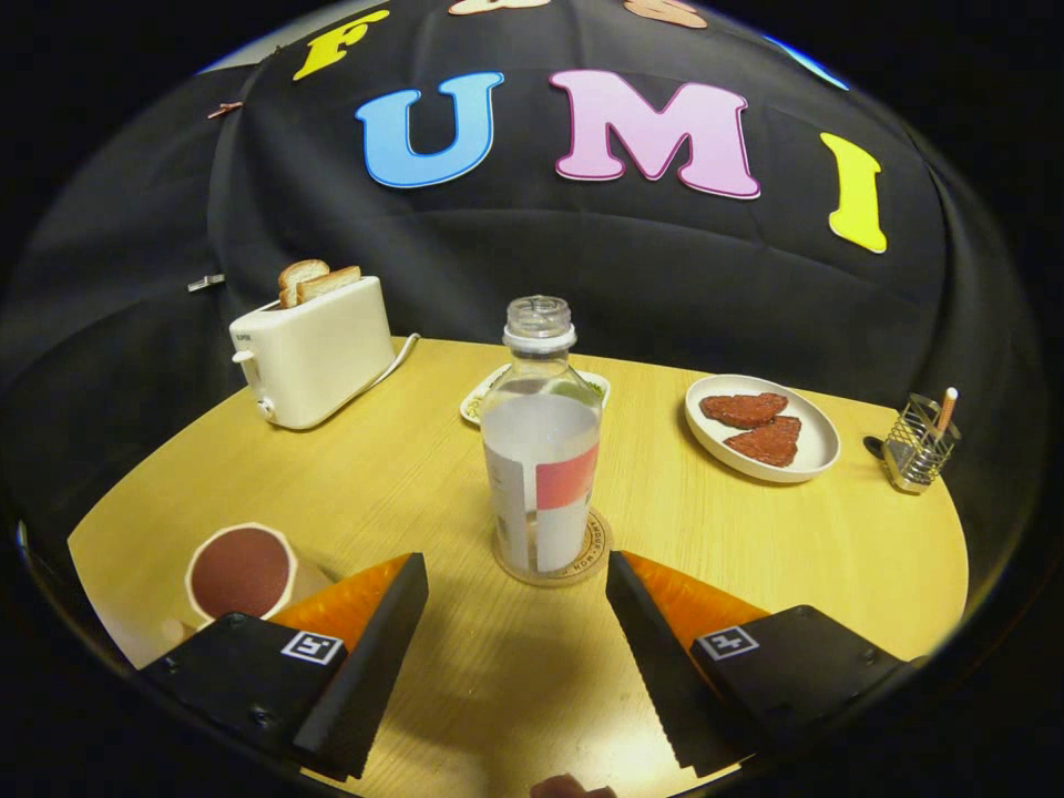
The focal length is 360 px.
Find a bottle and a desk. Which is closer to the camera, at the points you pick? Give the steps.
Bottle: pixel (541, 443), depth ≈ 15.1 cm
Desk: pixel (423, 466), depth ≈ 34.2 cm
Depths: 15.1 < 34.2
Answer: bottle
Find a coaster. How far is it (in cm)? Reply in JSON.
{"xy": [592, 554], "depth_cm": 23.3}
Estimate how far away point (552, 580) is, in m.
0.220
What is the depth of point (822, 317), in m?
0.464
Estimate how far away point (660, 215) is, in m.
0.465
